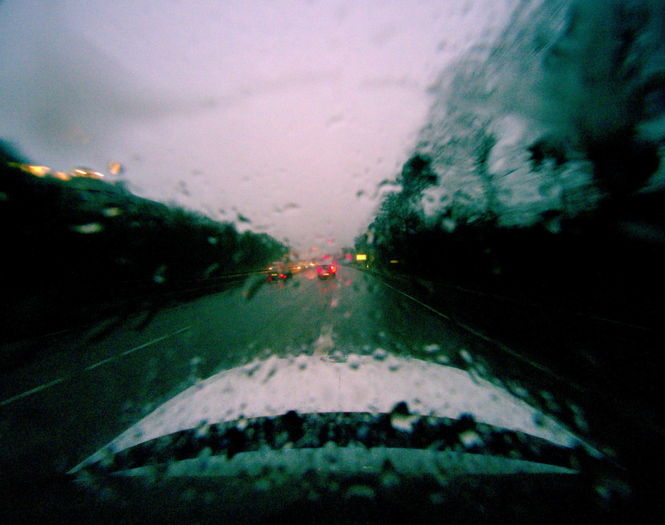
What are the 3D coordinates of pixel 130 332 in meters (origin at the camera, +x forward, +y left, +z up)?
(6.23, 5.17, -1.77)

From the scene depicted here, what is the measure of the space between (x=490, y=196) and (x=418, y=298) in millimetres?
11188

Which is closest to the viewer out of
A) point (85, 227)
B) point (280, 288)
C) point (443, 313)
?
point (443, 313)

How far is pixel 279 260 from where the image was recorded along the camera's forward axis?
20.3m

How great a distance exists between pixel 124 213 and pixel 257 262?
26.7 m

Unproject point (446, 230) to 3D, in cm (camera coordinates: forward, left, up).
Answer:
(3169, -1387, 383)

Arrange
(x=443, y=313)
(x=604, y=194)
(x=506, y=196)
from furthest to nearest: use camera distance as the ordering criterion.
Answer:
(x=506, y=196) > (x=604, y=194) > (x=443, y=313)

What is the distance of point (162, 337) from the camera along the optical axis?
5624mm

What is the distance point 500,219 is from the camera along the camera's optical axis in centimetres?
1659

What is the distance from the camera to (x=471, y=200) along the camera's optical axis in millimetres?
18877

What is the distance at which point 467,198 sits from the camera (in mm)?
19256

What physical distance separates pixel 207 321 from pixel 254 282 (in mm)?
13263

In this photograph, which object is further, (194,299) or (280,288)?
(280,288)

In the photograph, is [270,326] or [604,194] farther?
[604,194]

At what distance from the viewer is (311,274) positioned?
73.3 feet

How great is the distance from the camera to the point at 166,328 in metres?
6.55

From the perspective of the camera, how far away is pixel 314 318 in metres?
7.01

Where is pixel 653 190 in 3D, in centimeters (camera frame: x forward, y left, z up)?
(1222, -1553, 340)

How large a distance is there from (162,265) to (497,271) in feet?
138

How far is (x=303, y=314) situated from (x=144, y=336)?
3.77m

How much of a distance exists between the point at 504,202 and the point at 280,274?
52.9 feet

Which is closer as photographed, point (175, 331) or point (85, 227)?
point (175, 331)

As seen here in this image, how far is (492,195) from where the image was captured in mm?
17148
